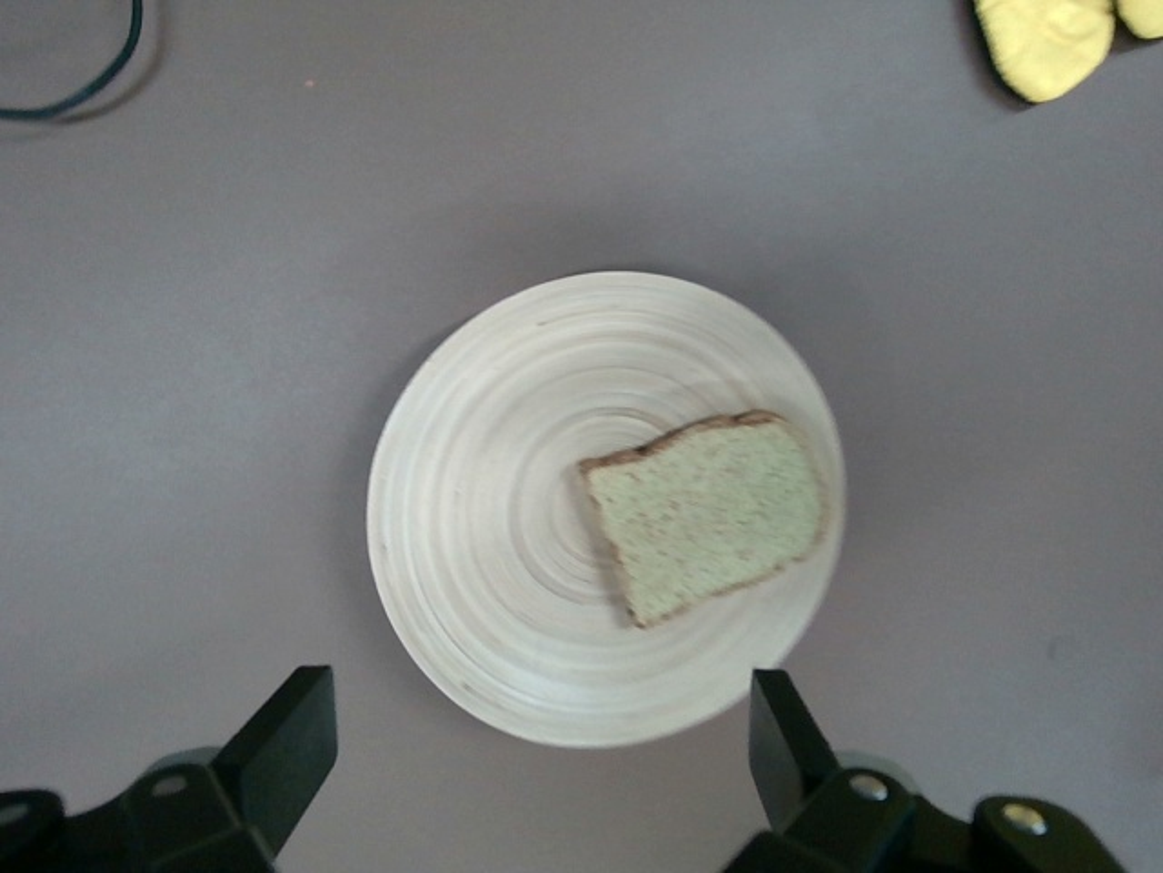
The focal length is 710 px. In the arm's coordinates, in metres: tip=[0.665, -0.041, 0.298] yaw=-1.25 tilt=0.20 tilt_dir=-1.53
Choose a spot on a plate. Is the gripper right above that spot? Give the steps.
Plate: pixel (587, 364)
Where the gripper would land: (483, 482)
Gap right in the picture: about 0.067 m
Gap up in the picture: about 0.072 m
Picture right, in the arm's axes = (cos(yaw), sin(yaw)) = (cos(-1.25), sin(-1.25)) = (0.315, -0.949)
Picture up, in the arm's axes = (-sin(yaw), cos(yaw)) = (0.949, 0.315)
Move = gap right * picture right + gap up * picture up = 0.067 * (0.315, -0.949) + 0.072 * (0.949, 0.315) = (0.089, -0.041) m
New position = tip + move = (0.665, -0.041) + (0.089, -0.041) = (0.754, -0.082) m
Length of the move = sqrt(0.089^2 + (-0.041)^2) = 0.098 m
Lined up (within 0.02 m)? 0.098 >= 0.02, so no
